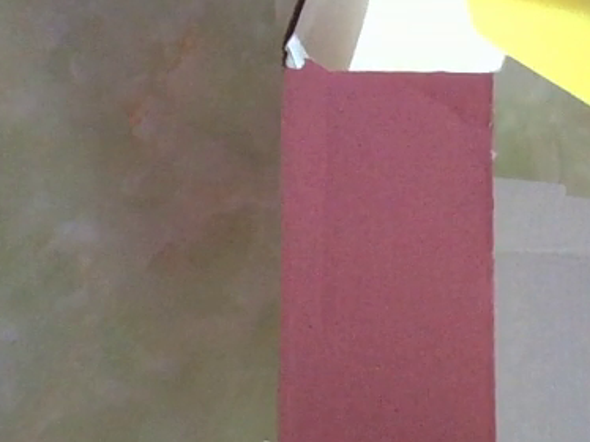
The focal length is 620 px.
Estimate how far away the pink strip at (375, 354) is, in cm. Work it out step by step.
Physical size ≈ 2.6 cm
Endpoints: (281, 354), (492, 354)
Apparent size = 492 - 281 = 211 px
Depth = focal length * physical size / apparent size = 620 * 2.6 / 211 = 7.6 cm
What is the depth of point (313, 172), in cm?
7.6
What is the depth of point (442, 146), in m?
0.08
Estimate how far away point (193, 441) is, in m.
0.18
